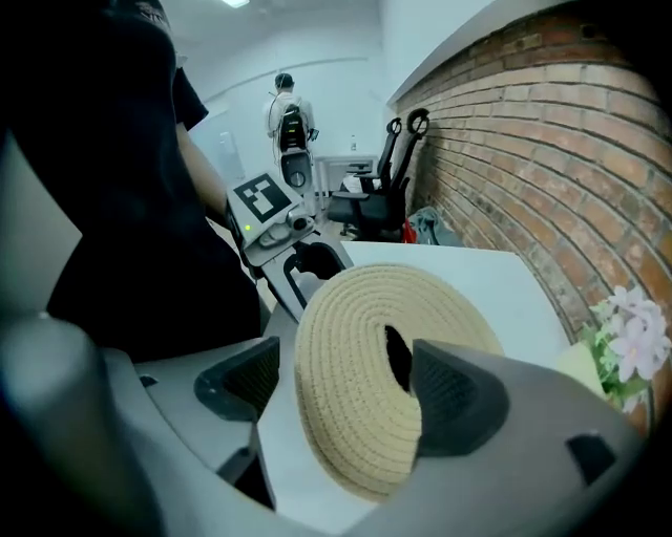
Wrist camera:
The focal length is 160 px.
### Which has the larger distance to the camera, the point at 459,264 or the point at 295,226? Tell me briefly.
The point at 459,264 is farther.

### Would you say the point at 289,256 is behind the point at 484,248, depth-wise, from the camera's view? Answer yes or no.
No

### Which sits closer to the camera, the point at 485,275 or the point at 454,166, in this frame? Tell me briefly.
The point at 485,275.

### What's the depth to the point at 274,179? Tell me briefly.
18 cm from the camera.

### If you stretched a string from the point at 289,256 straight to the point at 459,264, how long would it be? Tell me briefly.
35 cm or so.

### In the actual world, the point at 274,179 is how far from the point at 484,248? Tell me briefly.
About 69 cm.

